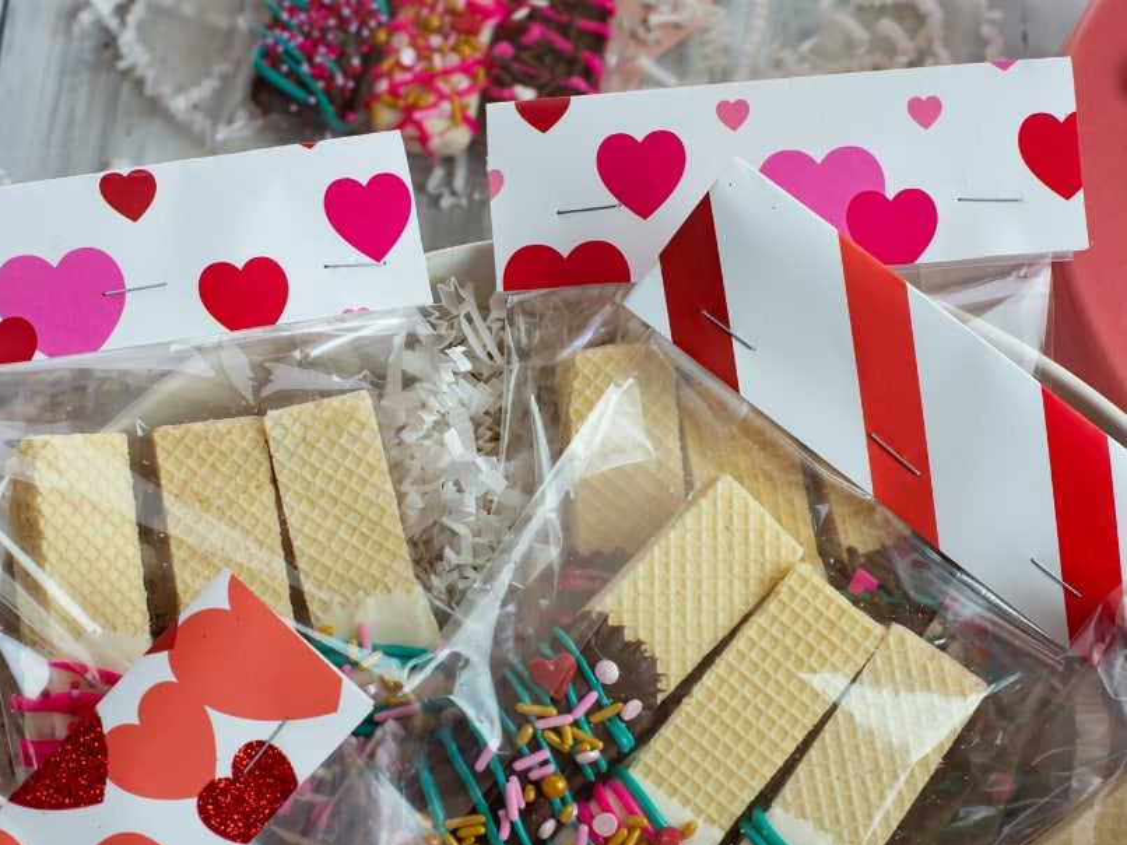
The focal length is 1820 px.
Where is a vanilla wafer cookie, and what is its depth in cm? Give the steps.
Location: (754, 707)
Edges: (667, 819), (841, 598)
Span in pixels = sqrt((841 - 667)**2 + (819 - 598)**2) = 281 px
Physical span ~ 5.6 cm
Distance from the camera = focal length * physical span / span in pixels = 1820 * 5.6 / 281 = 36.3 cm
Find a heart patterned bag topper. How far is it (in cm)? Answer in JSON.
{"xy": [122, 259], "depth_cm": 40.4}
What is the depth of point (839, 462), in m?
0.379
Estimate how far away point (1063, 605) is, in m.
0.371
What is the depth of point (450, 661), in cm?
37.2
